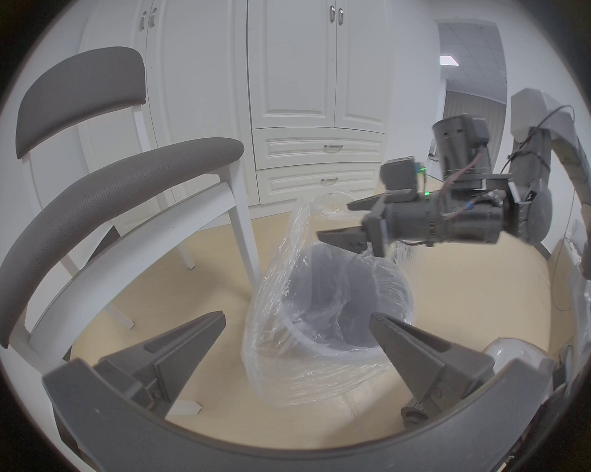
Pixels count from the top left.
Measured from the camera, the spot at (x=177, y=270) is 22.0 inches away.
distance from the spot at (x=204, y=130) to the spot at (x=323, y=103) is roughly 21.1 inches
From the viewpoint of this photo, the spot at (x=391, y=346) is 2.5 inches away.
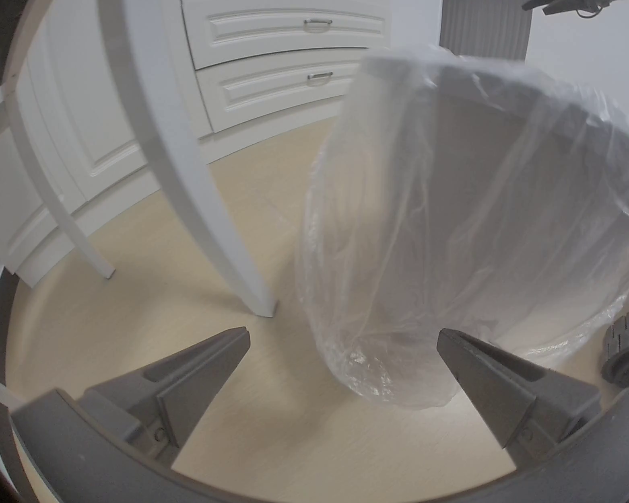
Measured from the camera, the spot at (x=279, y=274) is 11.6 inches away.
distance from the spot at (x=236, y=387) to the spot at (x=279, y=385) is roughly 1.9 inches
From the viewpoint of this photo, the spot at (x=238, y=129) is 22.2 inches away.
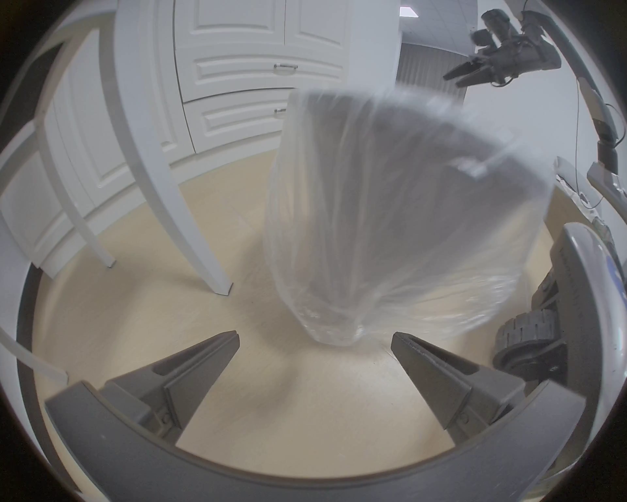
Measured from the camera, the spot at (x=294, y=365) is 7.5 inches away.
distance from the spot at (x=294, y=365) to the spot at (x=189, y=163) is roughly 27.4 inches
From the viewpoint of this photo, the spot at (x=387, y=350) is 8.1 inches away.
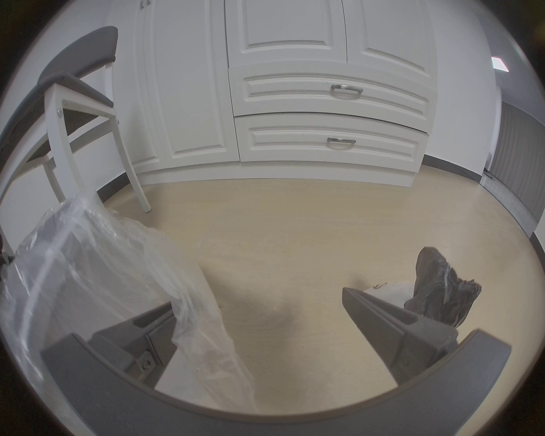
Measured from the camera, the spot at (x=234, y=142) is 21.2 inches away.
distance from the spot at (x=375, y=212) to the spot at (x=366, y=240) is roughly 5.8 inches
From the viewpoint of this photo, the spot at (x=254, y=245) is 13.3 inches away.
